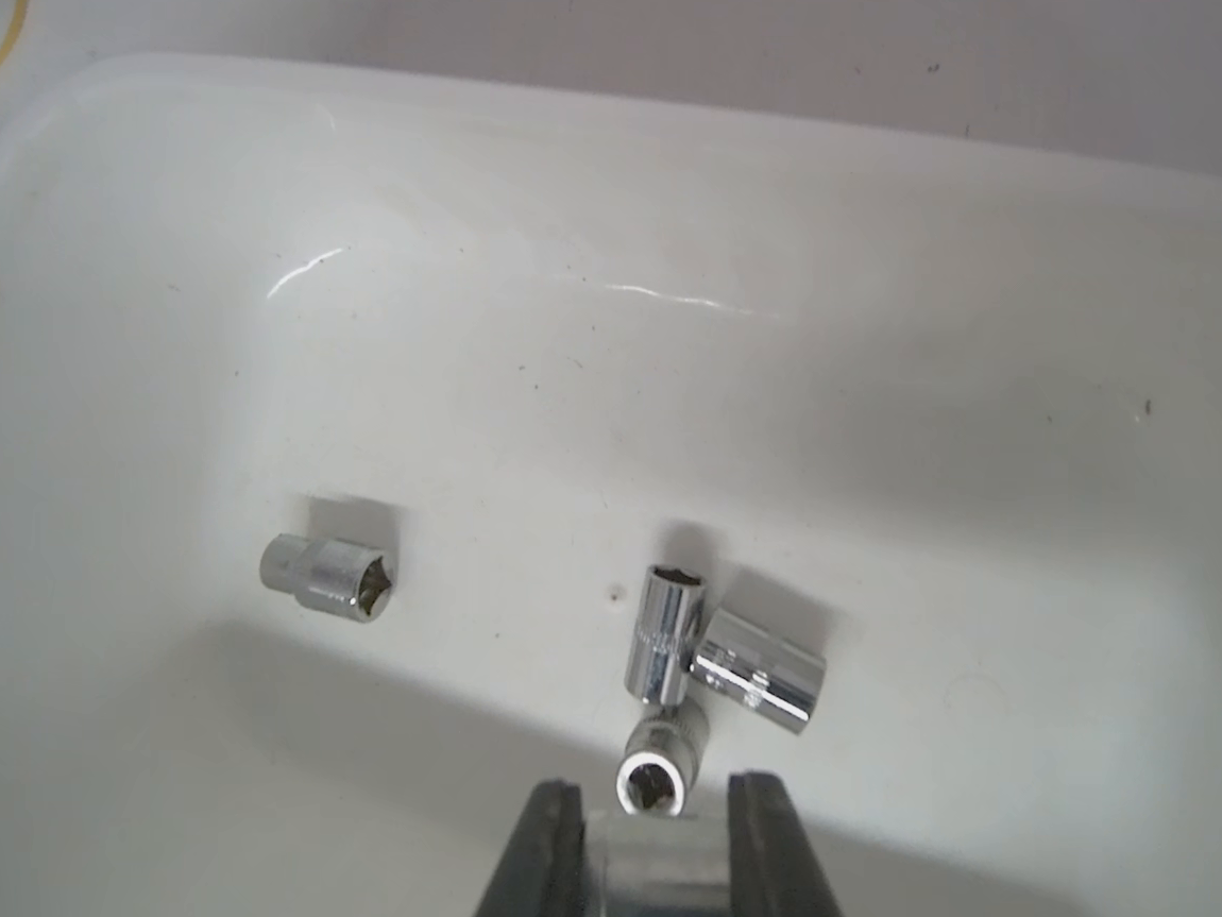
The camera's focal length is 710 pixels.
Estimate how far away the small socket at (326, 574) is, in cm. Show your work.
Real size: about 3.2 cm
Edges: (261, 557), (390, 591)
Size in pixels = sqrt((390 - 261)^2 + (591 - 557)^2) = 133 px
Depth = focal length * real size / size in pixels = 710 * 3.2 / 133 = 17.1 cm
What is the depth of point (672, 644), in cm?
15.1
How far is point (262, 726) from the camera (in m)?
0.19
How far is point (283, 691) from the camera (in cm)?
18.6
